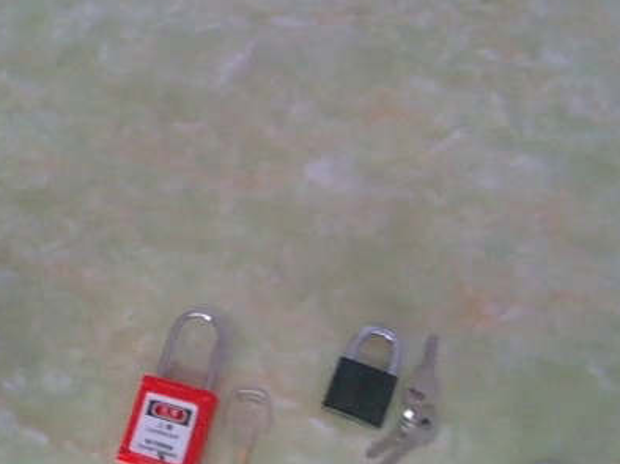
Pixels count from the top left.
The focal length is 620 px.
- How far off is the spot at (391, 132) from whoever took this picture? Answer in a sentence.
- From where the picture was taken, the spot at (391, 132) is about 0.386 metres away.
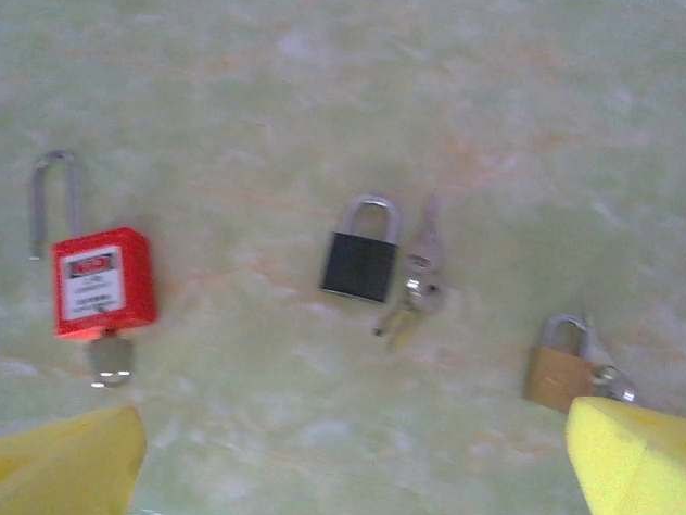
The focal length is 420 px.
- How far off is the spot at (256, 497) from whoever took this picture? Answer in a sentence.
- From where the picture was taken, the spot at (256, 497) is about 0.187 metres away.
